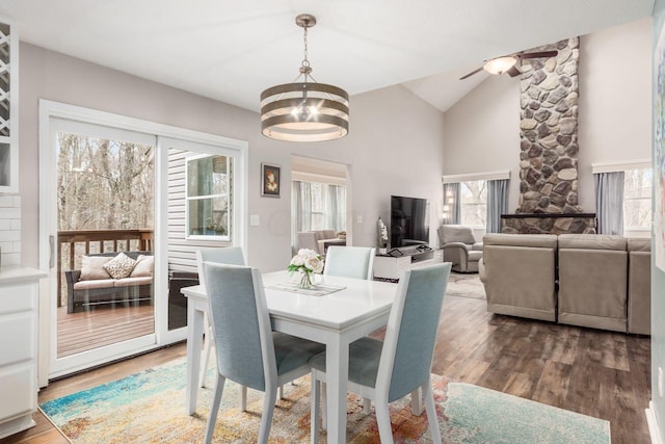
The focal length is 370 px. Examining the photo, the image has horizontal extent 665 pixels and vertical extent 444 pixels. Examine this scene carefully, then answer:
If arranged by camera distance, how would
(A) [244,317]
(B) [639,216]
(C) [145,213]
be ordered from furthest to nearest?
(B) [639,216]
(C) [145,213]
(A) [244,317]

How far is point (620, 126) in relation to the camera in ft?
21.9

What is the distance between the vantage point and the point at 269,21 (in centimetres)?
220

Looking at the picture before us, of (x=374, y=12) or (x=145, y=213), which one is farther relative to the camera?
(x=145, y=213)

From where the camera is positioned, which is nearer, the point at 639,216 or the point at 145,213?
the point at 145,213

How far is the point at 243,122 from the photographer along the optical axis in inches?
152

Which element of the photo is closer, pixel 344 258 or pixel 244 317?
pixel 244 317

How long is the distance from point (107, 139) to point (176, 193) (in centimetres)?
69

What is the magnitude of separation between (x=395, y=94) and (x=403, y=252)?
2.84 metres

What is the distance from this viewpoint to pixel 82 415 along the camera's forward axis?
2.15m

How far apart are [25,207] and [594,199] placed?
322 inches

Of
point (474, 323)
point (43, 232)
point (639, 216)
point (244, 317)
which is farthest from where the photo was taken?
point (639, 216)

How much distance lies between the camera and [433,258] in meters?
7.57

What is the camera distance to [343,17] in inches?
84.7

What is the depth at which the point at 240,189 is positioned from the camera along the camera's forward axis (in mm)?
3854

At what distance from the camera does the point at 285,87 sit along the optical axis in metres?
1.97

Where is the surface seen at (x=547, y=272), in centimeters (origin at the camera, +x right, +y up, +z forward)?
(224, -53, 390)

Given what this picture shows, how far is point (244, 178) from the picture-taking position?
385 centimetres

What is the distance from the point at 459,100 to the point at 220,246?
6967mm

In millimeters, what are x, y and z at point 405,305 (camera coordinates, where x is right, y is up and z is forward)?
(301, -341, 1535)

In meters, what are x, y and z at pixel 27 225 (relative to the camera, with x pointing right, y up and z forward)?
(-2.01, -0.02, 2.47)

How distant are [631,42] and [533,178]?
275 centimetres

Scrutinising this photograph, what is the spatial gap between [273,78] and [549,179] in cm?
601
